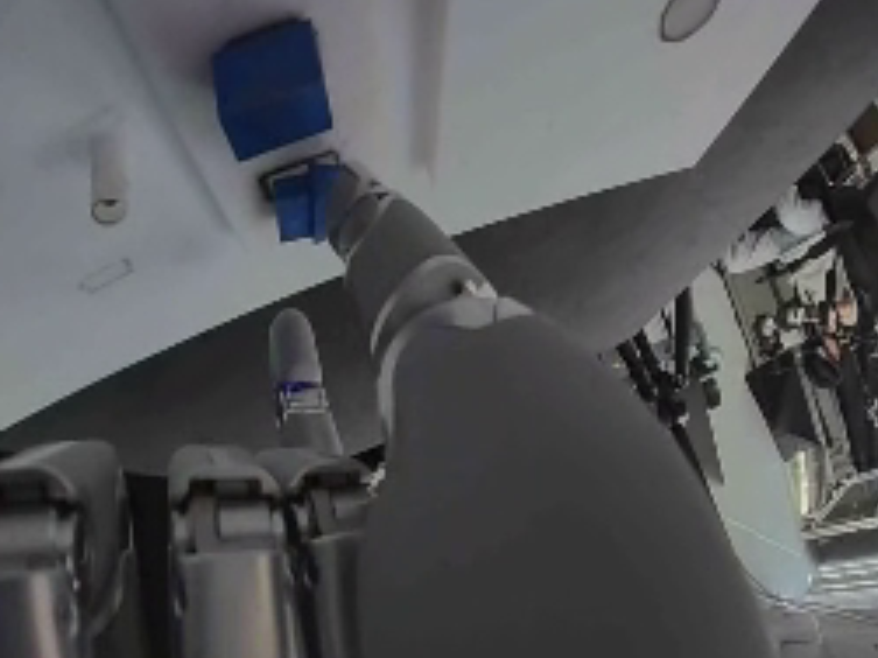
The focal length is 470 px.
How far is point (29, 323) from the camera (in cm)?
13.5
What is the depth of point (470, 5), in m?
0.094
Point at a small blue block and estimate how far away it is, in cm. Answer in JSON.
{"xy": [267, 85], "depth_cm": 7.9}
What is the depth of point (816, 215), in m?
1.878
